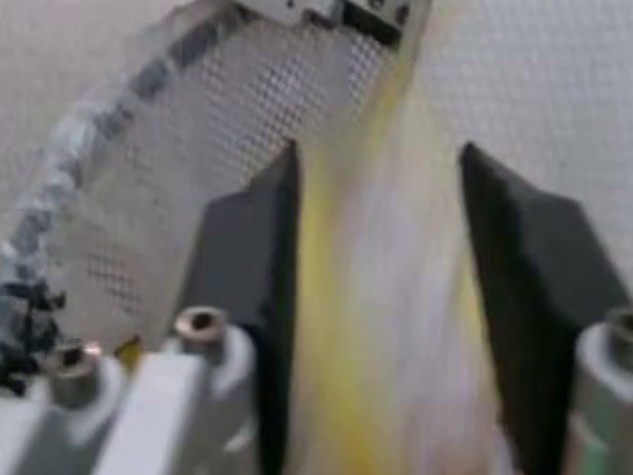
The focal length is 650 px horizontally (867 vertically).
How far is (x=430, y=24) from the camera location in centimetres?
17.2

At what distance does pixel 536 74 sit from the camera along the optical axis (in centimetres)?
15.9

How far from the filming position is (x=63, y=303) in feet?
0.55

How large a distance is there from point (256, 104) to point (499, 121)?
0.08 m

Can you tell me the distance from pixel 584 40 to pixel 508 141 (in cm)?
2.6

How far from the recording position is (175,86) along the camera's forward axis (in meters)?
0.20

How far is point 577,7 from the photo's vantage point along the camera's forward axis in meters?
0.15

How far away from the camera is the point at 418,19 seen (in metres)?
0.17

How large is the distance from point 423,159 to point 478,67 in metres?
0.02

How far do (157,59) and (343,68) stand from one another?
0.06 metres

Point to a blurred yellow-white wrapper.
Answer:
(366,346)

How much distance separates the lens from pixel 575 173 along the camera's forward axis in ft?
0.51

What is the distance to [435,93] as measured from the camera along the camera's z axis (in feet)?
0.56

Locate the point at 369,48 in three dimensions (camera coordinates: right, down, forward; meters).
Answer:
(0.017, -0.045, 0.202)

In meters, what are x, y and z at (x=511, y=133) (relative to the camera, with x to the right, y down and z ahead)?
(0.049, -0.020, 0.162)
